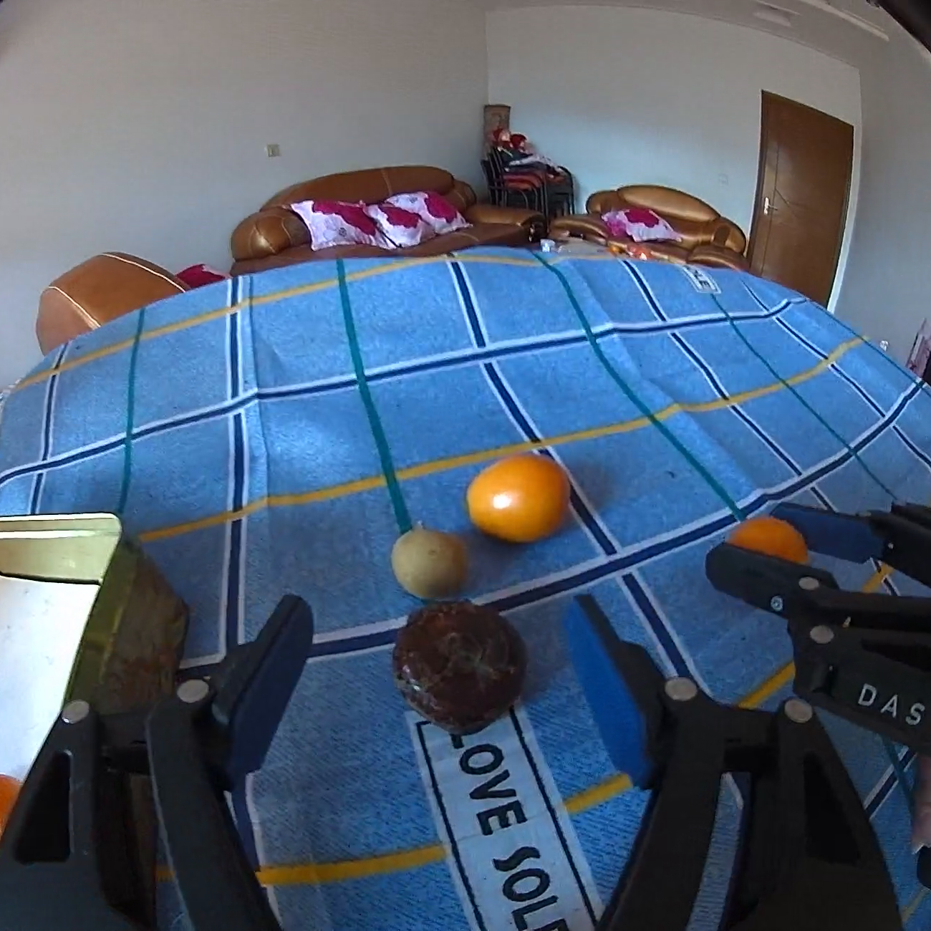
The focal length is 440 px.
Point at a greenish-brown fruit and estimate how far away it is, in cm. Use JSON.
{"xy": [430, 563], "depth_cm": 14.9}
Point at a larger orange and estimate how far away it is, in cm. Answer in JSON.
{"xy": [517, 495], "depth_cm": 16.2}
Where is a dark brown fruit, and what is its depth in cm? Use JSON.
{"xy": [459, 666], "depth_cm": 11.7}
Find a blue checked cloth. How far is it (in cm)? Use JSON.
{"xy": [664, 357], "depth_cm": 27.1}
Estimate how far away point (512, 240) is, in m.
2.598
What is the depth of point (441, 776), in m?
0.111
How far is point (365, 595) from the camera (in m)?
0.162
